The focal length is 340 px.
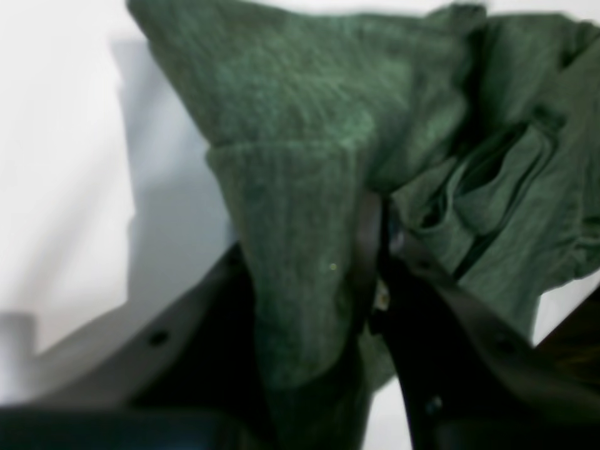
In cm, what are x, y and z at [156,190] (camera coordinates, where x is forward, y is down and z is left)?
(12.5, -1.2, 4.9)

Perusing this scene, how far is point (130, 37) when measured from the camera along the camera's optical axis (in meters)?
0.12

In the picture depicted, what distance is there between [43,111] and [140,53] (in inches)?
1.36

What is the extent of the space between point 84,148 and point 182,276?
5.2 centimetres

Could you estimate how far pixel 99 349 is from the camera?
0.392ft

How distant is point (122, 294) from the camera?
0.402 feet

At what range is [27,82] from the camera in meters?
0.11

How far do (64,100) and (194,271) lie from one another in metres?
0.07

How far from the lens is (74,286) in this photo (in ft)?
0.38

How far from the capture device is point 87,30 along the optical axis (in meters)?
0.11

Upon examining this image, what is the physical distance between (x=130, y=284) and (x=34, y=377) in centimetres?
3.8

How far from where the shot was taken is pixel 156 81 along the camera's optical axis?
12.3cm

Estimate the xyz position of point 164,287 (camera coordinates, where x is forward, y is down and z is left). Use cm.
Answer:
(12.7, 2.2, 4.8)

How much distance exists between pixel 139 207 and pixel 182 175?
0.02m

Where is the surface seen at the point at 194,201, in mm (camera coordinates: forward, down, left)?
(131, -9, 38)

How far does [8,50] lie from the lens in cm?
10.5

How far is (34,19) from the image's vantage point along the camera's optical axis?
0.11m
